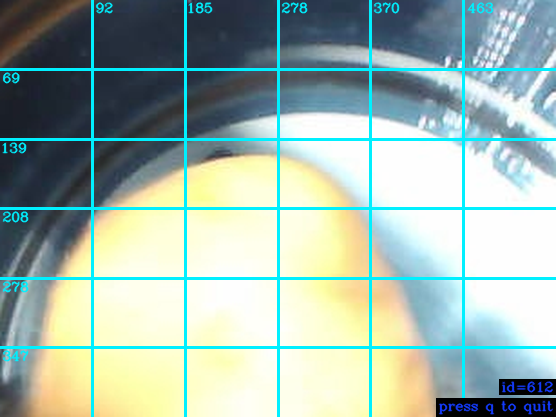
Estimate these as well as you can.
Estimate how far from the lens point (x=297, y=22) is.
16.3cm

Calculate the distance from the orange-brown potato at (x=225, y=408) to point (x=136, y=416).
1.1cm

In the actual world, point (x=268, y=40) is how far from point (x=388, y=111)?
3.4cm

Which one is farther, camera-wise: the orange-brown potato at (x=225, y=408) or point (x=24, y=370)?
point (x=24, y=370)

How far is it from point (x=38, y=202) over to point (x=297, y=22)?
6.4cm

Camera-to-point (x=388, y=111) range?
18.4cm

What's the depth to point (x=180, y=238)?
10.2cm

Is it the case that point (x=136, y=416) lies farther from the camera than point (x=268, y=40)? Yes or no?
no

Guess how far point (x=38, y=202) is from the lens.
16.6cm

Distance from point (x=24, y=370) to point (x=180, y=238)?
8.2cm

